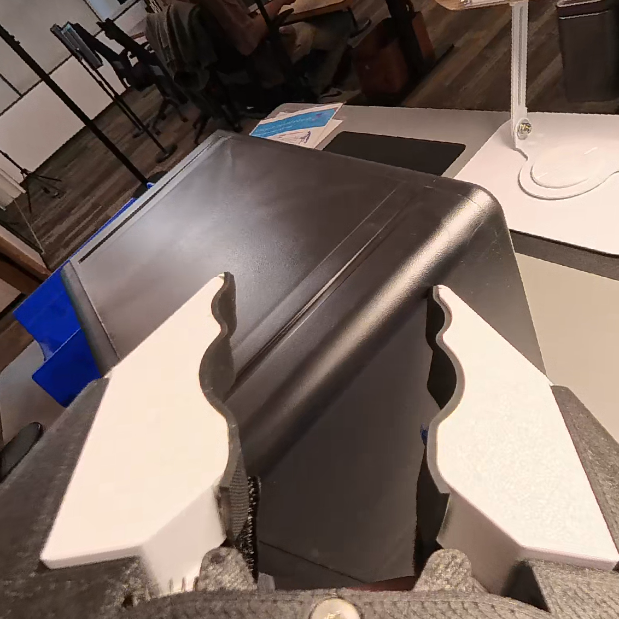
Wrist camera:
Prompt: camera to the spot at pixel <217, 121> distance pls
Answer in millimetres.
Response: 3906 millimetres

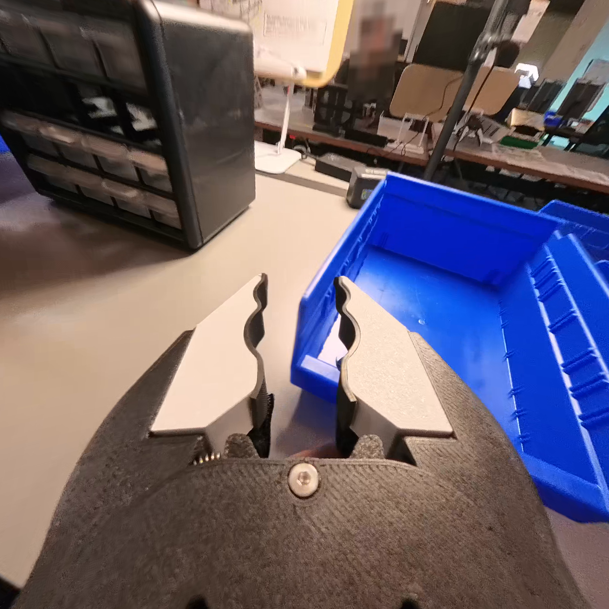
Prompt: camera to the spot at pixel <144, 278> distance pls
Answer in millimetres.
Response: 290 millimetres

